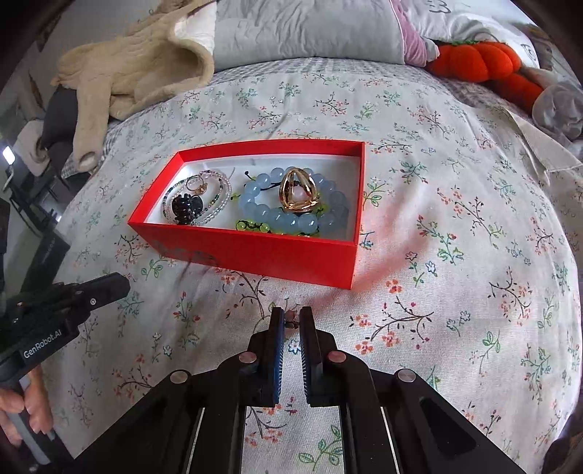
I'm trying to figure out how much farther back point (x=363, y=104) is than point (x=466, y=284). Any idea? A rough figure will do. 15 centimetres
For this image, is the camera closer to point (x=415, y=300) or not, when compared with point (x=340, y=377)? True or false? False
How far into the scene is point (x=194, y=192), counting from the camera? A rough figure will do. 18 centimetres
